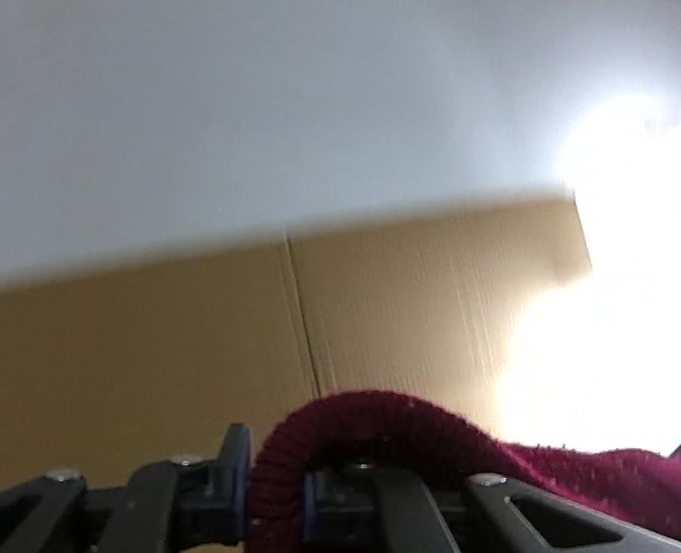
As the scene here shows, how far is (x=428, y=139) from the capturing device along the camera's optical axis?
0.852 metres

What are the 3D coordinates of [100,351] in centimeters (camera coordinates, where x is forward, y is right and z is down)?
(68.6, -30.9, 9.7)

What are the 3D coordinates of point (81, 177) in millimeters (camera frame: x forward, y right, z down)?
(733, -361, -143)

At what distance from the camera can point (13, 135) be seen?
0.717 metres

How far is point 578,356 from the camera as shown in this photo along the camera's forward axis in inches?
32.55

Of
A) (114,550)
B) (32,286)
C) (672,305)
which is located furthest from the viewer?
(672,305)

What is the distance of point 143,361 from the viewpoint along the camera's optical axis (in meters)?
0.694

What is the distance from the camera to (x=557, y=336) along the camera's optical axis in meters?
0.820

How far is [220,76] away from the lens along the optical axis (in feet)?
2.607

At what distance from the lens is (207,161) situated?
77.5cm

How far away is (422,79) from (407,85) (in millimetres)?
30

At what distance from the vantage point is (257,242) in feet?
2.429

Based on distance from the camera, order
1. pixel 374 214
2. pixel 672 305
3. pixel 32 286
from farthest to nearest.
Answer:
pixel 672 305
pixel 374 214
pixel 32 286

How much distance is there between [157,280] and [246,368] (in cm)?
16.3

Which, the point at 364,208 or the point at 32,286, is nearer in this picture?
the point at 32,286

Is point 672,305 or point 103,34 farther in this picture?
point 672,305

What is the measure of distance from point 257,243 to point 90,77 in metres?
0.364

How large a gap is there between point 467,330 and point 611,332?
0.283 metres

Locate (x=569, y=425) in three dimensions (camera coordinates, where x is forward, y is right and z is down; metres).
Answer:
(0.823, 0.365, 0.229)

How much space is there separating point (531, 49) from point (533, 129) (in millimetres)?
163

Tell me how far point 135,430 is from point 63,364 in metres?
0.130

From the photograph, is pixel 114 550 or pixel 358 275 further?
pixel 358 275

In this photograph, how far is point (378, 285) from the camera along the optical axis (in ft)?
2.512
